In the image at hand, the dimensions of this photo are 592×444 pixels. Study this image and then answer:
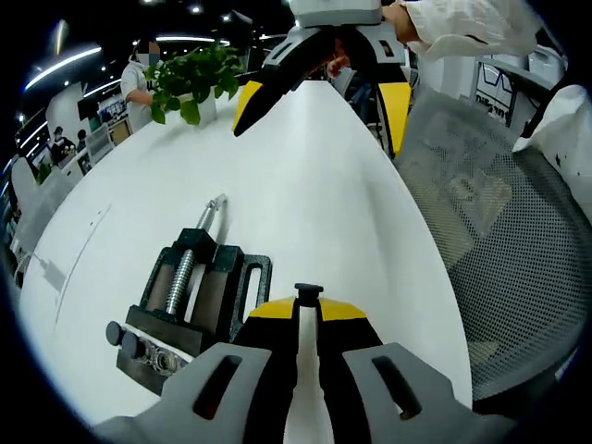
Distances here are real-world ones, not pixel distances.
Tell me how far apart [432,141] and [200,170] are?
408mm

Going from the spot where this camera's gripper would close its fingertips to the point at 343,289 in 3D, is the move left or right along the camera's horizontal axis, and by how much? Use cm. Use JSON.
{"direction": "right", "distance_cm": 3.4}

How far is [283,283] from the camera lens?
0.564 ft

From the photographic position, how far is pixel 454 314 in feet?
0.43

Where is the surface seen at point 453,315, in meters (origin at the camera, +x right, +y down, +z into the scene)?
(0.149, 0.097, 0.130)

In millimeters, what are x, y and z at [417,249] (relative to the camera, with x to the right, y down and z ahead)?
(132, 37, 194)

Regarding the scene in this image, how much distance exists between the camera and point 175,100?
1.400 ft

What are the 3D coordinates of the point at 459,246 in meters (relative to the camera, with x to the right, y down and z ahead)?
(0.190, 0.035, 0.178)

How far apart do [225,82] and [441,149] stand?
2.099 feet

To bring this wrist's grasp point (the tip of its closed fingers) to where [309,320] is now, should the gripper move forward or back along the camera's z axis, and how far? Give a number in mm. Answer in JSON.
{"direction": "forward", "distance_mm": 30}

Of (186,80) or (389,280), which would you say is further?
(186,80)

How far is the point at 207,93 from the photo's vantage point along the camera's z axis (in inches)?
18.72

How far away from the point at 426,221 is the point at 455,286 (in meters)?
0.10

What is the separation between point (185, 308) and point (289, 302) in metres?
0.09

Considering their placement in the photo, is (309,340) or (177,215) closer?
(309,340)

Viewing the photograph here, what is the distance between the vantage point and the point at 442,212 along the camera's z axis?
21.2 centimetres

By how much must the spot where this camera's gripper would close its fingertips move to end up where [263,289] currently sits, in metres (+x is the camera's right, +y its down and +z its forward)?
(-0.038, 0.006, 0.046)

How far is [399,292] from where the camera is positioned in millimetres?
159

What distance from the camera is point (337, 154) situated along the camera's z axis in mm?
358

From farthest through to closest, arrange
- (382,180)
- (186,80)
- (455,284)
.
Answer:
1. (186,80)
2. (382,180)
3. (455,284)

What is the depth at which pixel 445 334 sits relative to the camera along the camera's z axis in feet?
0.39

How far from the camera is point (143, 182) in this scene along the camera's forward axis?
32.2 centimetres

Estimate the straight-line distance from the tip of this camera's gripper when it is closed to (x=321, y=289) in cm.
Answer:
1.6

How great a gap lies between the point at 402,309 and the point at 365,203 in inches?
5.78

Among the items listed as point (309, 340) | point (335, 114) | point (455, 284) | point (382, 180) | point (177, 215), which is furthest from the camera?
point (335, 114)
